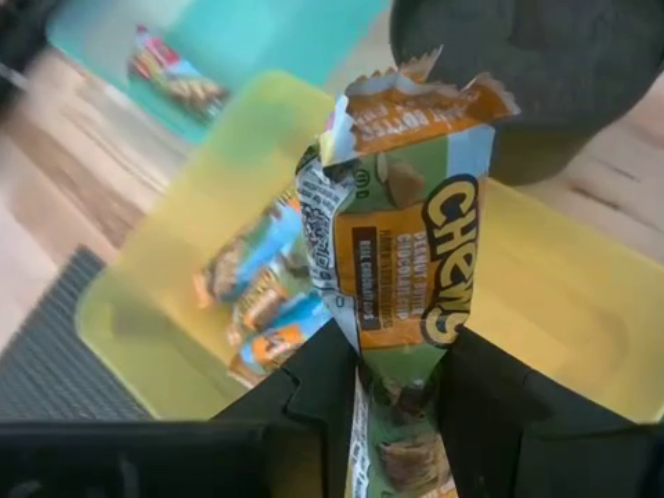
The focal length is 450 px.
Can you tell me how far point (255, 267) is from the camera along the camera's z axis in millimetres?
279

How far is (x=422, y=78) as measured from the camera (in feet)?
0.254

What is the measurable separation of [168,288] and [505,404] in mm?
267

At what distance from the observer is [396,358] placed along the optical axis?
0.279ft

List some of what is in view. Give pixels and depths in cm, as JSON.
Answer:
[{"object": "green-orange granola bar", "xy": [408, 249], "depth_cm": 7.7}]

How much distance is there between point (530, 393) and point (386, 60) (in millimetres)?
298

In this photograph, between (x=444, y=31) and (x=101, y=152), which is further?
(x=101, y=152)

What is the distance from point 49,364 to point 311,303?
0.215 meters

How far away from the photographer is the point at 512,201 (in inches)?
8.50

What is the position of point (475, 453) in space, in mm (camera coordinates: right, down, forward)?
(24, 34, 73)

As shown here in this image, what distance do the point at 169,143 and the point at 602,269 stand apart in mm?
314

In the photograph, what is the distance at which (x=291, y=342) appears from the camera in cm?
24.8

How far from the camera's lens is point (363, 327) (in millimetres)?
84

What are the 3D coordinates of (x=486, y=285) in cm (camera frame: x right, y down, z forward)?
(8.9, 2.1, 25.4)

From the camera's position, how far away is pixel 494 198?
0.226m

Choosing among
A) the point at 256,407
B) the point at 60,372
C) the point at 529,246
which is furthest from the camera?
the point at 60,372

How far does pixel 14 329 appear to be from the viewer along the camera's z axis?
353 mm

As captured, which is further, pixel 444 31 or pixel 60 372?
pixel 60 372
